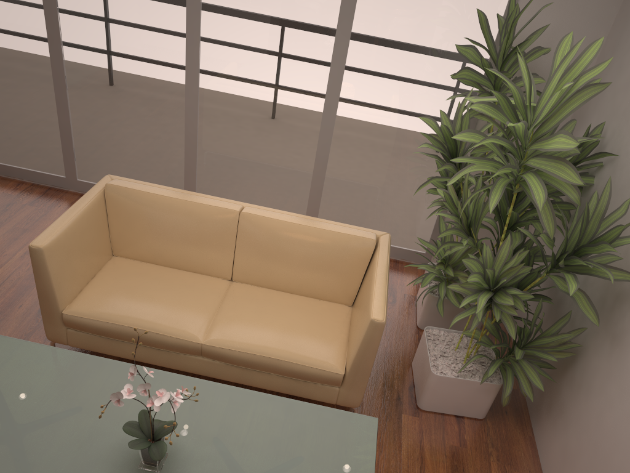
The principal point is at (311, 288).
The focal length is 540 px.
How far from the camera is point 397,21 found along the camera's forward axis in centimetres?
350

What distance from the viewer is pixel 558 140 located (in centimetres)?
206

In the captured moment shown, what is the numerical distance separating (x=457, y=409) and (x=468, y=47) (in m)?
2.08

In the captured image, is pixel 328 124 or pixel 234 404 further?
pixel 328 124

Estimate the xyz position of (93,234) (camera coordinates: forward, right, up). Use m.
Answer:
(3.08, -1.24, 0.31)

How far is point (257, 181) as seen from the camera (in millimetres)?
4309

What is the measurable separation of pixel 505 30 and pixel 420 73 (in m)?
0.77

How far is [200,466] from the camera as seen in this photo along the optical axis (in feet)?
6.82

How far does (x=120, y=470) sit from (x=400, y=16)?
311cm

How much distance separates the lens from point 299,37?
3646 millimetres

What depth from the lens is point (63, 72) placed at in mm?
4023

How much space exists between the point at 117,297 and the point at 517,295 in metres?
2.11

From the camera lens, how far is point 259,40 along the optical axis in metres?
3.70

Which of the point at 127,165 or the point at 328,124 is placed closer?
the point at 328,124

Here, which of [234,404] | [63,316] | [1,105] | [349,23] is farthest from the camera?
[1,105]

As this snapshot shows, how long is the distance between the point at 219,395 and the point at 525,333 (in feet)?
5.23

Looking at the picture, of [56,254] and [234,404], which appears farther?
[56,254]

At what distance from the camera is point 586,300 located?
2.41m

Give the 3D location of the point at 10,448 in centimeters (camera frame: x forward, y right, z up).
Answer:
(202, -112, -59)

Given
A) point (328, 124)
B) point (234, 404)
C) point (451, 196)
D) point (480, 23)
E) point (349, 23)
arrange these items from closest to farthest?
1. point (234, 404)
2. point (451, 196)
3. point (480, 23)
4. point (349, 23)
5. point (328, 124)

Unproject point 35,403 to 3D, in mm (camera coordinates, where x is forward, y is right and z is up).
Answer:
(2194, -1112, -459)

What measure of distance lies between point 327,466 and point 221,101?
2851 mm

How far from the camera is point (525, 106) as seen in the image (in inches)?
85.2
